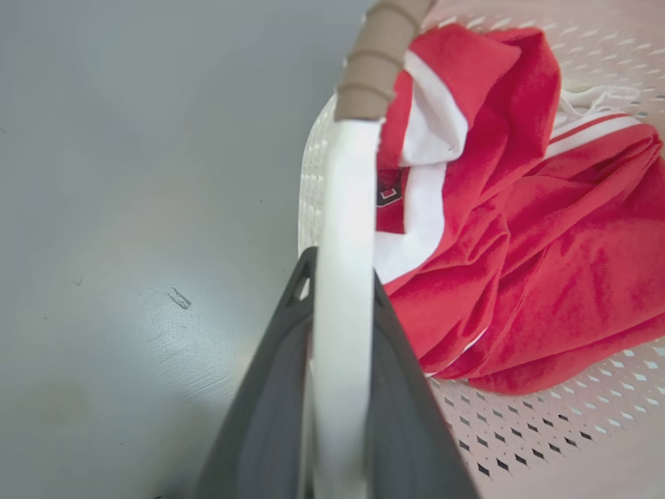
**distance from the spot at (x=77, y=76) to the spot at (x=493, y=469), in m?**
Looks like 0.392 m.

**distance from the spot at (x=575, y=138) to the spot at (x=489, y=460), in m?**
Looks like 0.189 m.

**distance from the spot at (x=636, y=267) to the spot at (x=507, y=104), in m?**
Looks like 0.137 m.

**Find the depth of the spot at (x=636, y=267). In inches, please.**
I'd say 7.6 in.

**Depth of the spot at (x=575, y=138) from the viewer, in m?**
I'd estimate 0.194 m.

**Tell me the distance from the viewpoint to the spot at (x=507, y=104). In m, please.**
0.135 m or so.

